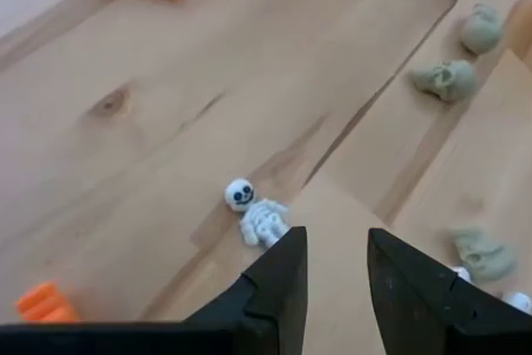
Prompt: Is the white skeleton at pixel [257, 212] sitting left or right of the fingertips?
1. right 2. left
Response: 2

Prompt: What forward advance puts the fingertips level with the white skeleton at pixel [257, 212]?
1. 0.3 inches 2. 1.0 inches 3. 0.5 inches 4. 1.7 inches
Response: 4

